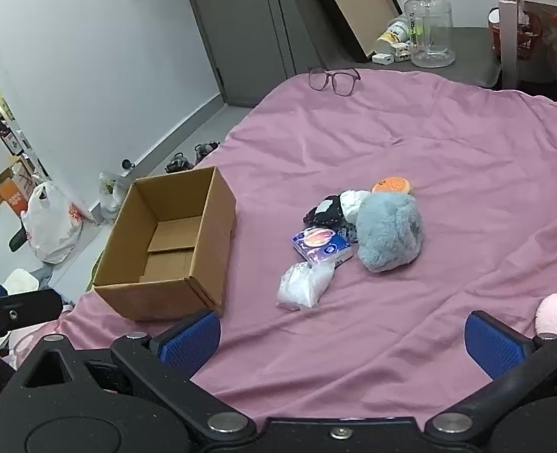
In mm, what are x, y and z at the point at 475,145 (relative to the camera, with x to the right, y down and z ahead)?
(316, -133, 552)

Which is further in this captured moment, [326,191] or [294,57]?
[294,57]

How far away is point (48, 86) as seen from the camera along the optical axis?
1217 millimetres

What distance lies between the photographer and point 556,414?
0.047 meters

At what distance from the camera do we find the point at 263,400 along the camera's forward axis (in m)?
0.381

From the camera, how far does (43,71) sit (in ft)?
3.858

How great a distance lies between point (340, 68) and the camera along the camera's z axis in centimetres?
93.8

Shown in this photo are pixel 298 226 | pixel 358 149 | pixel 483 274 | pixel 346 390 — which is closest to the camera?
pixel 346 390

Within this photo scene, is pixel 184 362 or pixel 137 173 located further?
pixel 137 173

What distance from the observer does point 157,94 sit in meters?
1.621

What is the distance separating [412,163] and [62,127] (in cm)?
135.3

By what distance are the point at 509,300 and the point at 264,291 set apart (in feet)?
0.978

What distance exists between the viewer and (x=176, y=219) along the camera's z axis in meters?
0.629

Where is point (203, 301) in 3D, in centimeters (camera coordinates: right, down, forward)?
(-9.3, 9.1, 45.7)

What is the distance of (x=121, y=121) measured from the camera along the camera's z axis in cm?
152.2

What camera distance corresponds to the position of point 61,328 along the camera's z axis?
536mm

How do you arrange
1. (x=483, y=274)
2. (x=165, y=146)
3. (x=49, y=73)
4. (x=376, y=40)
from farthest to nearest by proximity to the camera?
(x=165, y=146) → (x=49, y=73) → (x=376, y=40) → (x=483, y=274)

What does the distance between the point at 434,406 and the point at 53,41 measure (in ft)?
5.215

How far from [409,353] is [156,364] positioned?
33.0cm

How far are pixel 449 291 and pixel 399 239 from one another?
0.081 metres

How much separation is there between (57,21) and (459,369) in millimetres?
1607

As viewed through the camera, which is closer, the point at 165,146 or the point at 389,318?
the point at 389,318

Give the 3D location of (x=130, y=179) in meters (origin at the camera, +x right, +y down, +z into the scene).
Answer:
(-0.649, -0.199, 1.579)
